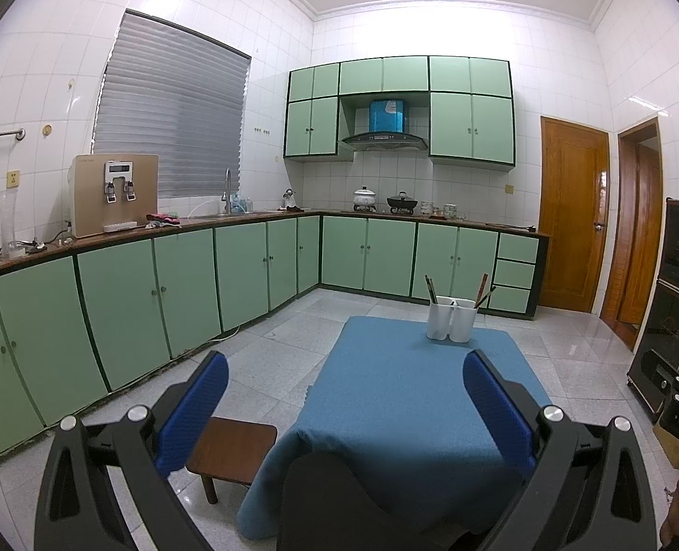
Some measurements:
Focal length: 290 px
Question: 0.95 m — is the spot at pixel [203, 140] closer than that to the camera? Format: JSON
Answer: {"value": false}

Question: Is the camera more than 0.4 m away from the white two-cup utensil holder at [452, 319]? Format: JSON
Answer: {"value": true}

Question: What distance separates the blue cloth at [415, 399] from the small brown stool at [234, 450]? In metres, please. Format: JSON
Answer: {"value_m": 0.55}

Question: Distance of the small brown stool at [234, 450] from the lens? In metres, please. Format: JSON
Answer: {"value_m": 0.70}

